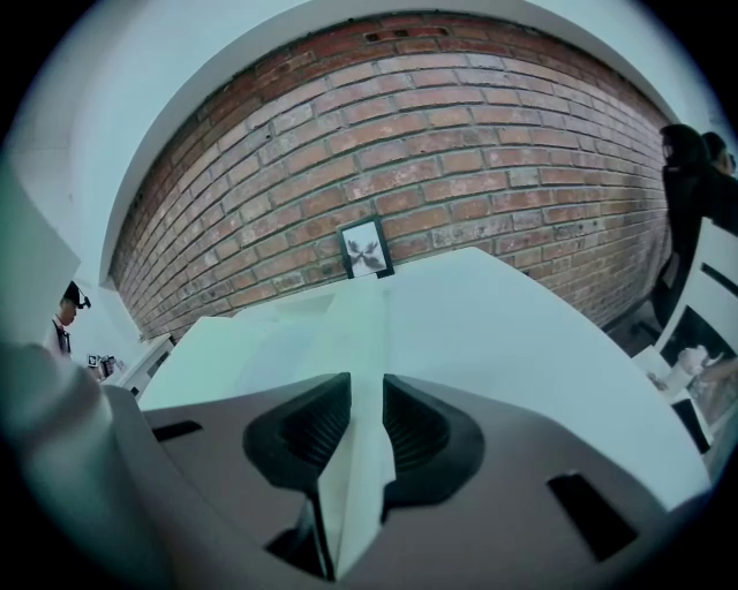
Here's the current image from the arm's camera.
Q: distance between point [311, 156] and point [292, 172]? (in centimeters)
Around 6.4 cm, point to point.
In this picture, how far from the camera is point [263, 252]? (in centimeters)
Roughly 46.4 cm from the viewpoint.
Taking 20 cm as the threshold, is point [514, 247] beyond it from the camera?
yes
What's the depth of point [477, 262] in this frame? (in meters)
0.334 m from the camera.
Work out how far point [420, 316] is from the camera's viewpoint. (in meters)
I'd say 0.250 m.
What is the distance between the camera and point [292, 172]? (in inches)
I'd estimate 14.4 in.
